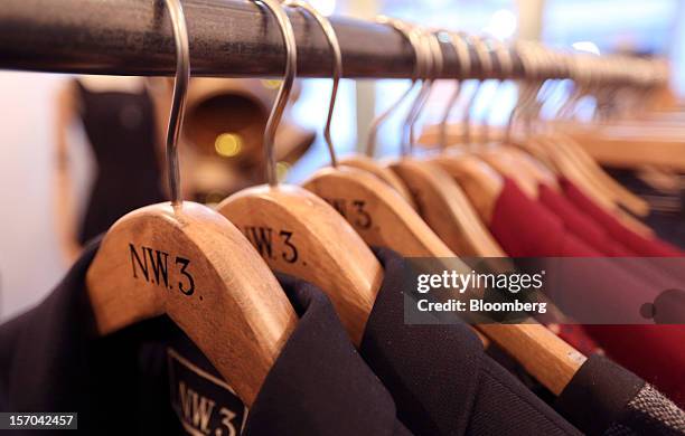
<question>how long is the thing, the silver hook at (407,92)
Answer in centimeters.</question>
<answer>11.0cm</answer>
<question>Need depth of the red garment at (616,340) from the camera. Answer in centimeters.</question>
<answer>55.6cm</answer>
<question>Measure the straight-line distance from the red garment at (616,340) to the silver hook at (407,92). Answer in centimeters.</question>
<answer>25.9cm</answer>
